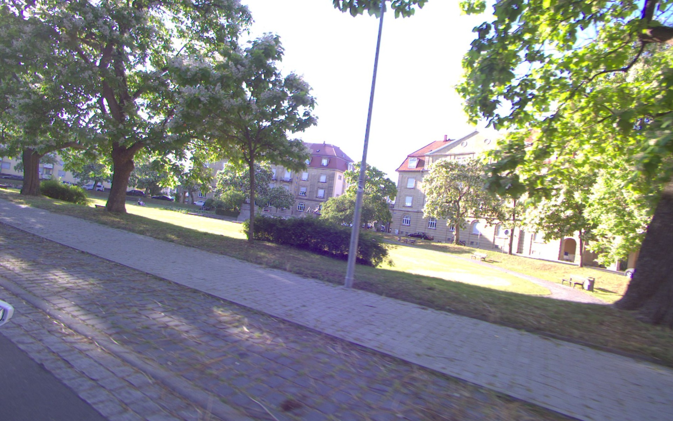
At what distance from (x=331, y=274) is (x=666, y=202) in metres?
6.35

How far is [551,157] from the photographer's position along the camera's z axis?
390 inches

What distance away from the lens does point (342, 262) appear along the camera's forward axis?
10.0m

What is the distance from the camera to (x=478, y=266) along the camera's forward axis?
1131 inches

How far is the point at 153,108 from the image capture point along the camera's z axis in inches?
513

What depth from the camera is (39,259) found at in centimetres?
681

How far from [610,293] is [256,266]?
22.2 meters

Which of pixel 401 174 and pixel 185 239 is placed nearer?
pixel 185 239

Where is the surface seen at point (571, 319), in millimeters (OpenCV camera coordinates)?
(4019, 1653, 5961)

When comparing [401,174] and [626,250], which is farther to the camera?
[401,174]

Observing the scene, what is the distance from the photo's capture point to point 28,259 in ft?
22.0

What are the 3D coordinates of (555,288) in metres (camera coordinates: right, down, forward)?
(12.71, 3.85, 20.24)

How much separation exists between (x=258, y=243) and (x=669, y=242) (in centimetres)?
969

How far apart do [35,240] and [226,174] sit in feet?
242

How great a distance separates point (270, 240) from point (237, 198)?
5486 cm

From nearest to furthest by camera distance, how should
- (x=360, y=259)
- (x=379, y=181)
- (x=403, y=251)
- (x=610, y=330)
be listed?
1. (x=610, y=330)
2. (x=360, y=259)
3. (x=403, y=251)
4. (x=379, y=181)

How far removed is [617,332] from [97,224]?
15.3 m

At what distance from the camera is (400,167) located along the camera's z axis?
79.9 m

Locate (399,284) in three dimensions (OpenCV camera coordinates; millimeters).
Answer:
(1298, 1326, 7368)

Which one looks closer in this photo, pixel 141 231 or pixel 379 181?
pixel 141 231

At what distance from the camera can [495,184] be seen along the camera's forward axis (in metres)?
8.54

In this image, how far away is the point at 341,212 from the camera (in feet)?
165

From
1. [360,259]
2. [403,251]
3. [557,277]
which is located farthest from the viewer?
[403,251]
